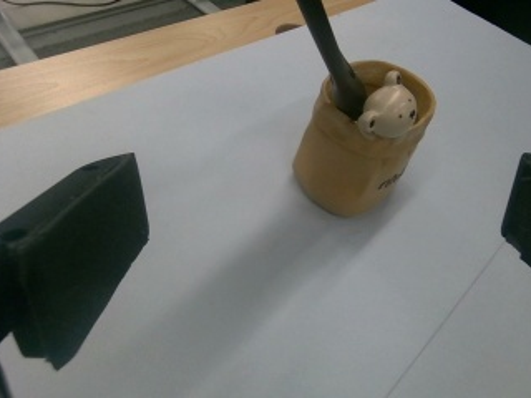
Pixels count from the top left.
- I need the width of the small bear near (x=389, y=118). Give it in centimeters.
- Approximately 2.7 cm.
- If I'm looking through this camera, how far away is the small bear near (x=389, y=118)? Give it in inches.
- Approximately 7.1 in.
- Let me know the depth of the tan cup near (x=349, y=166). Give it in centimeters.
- Approximately 22.0 cm.
